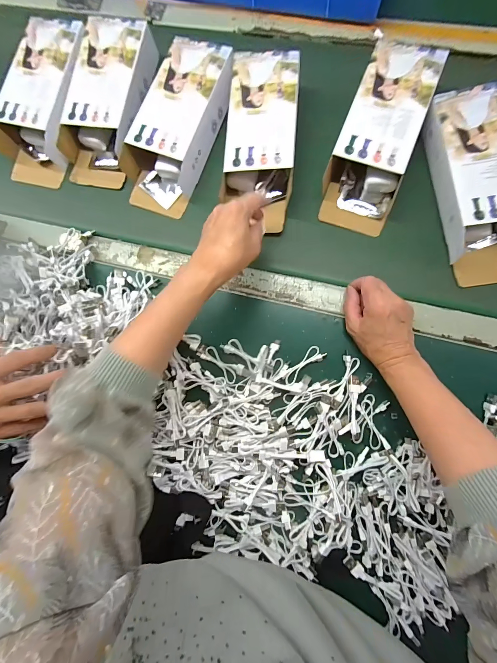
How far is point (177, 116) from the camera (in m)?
0.416
